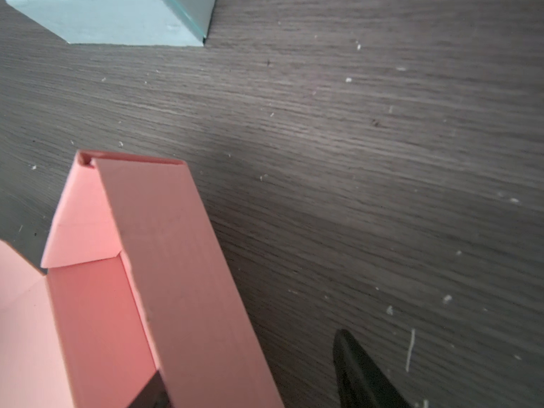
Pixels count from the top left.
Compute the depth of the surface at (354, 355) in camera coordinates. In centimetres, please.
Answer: 7.6 cm
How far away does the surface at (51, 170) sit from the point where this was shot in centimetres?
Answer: 20.6 cm
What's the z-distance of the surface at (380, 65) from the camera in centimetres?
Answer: 10.7 cm
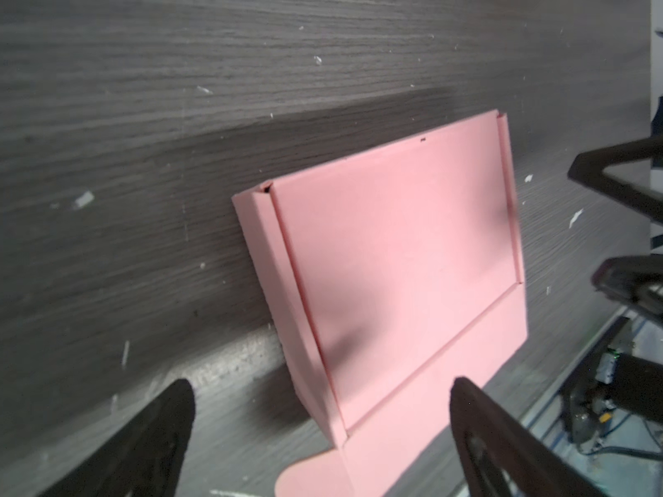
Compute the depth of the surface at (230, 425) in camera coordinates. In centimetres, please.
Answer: 13.4 cm
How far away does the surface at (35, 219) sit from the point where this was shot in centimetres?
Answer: 9.1 cm
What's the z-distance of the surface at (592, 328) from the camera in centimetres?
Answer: 37.0 cm
